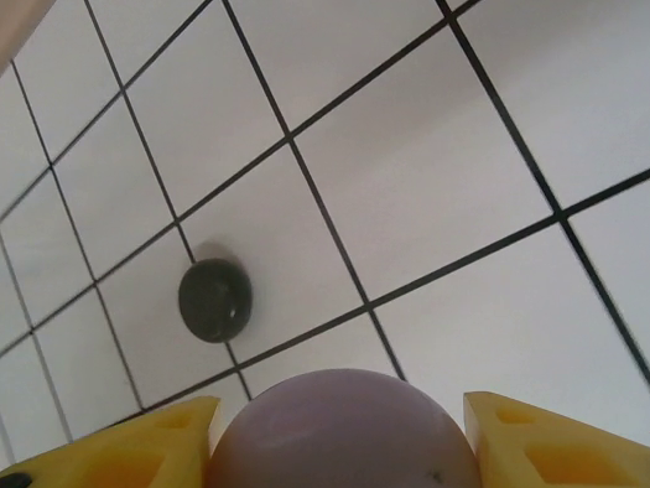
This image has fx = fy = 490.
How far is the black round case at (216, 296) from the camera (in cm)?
28.0
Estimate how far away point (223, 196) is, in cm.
29.2
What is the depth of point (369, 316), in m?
0.250
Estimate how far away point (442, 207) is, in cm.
22.7
